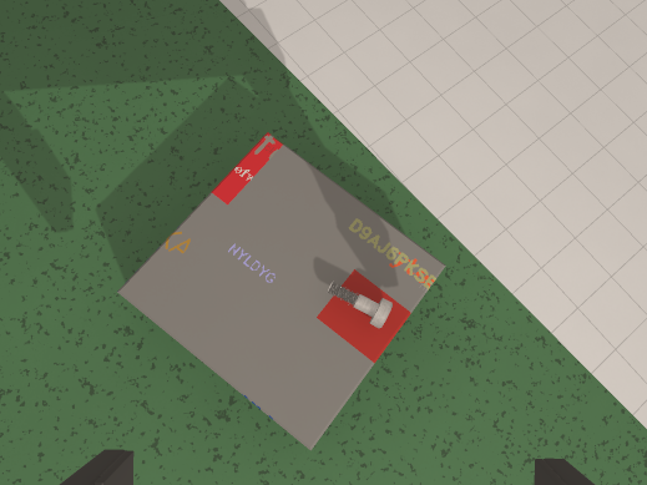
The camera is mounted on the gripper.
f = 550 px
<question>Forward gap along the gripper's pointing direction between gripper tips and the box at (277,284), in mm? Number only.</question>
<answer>54</answer>
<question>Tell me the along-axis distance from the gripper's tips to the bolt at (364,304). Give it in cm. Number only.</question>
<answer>4.8</answer>
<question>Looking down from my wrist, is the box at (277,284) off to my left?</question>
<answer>yes</answer>
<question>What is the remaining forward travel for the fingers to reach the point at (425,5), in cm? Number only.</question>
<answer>13.0</answer>
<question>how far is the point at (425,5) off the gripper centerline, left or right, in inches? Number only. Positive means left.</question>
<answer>-1.7</answer>
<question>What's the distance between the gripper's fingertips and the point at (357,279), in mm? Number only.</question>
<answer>73</answer>
